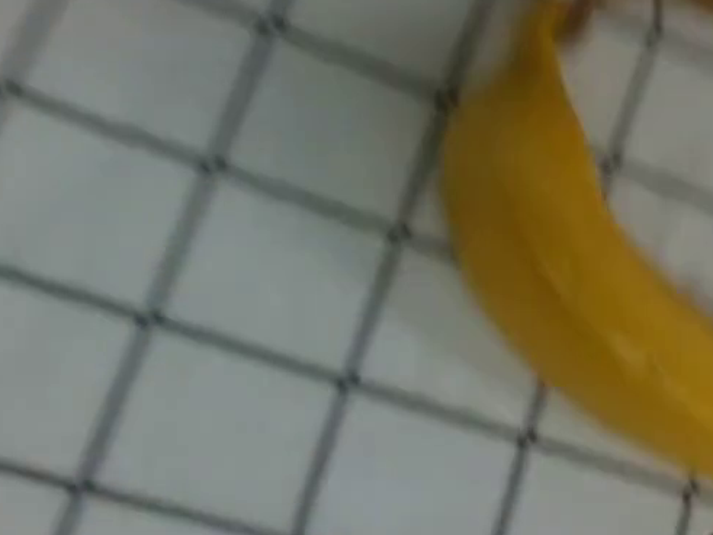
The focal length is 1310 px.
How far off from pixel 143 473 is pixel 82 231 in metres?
0.05

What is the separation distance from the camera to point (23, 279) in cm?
27.8

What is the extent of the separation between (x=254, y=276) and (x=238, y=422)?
3.3 cm

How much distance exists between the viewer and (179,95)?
11.73 inches

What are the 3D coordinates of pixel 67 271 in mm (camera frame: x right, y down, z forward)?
(-61, 1, 281)

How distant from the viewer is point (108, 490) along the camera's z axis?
276 mm

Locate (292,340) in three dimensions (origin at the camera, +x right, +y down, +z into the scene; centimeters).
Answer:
(-1.4, 1.7, 29.4)

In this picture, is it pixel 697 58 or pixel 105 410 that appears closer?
pixel 105 410

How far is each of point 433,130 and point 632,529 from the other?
10.8 centimetres

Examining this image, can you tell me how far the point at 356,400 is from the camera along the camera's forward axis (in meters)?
0.30

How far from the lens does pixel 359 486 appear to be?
294 millimetres

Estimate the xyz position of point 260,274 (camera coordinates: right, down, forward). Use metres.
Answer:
(-0.021, 0.001, 0.295)

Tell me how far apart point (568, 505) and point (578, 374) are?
1.54 inches

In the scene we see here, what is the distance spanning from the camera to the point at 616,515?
1.032 ft

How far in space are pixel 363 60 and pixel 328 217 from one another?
0.04 meters

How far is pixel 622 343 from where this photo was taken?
0.920 ft

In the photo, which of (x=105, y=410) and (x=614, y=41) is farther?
(x=614, y=41)

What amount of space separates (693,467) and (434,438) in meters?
0.06

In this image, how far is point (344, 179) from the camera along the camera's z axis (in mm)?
306

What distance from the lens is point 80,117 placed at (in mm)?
289
